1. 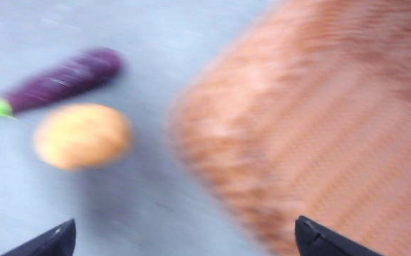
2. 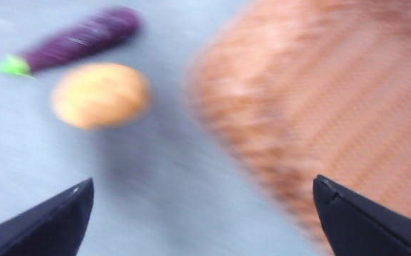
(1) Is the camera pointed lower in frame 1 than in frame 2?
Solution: No.
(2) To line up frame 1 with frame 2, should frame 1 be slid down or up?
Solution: Up.
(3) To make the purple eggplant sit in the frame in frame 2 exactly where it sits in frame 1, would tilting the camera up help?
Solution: Yes.
